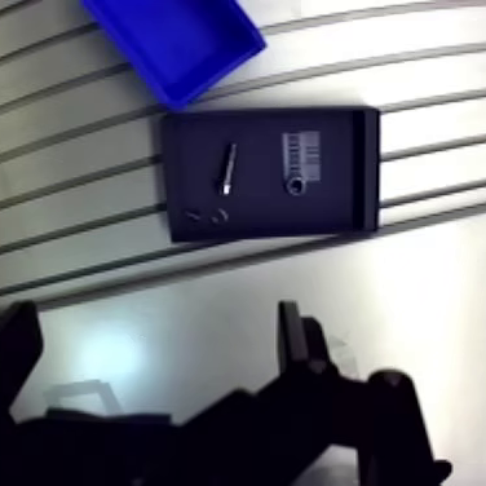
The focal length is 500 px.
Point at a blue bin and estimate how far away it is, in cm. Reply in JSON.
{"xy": [184, 39], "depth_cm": 44.4}
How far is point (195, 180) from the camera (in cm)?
49.3
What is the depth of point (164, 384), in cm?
58.0
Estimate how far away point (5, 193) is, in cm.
49.8
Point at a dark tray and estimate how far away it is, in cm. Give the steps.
Position in the image: (335, 208)
Edge pixels: (166, 178), (377, 167)
Span in pixels = √((377 - 166)² + (178 - 167)²) = 211 px
Physical span ≈ 20.8 cm
Depth = focal length × physical span / span in pixels = 500 × 20.8 / 211 = 49.3 cm
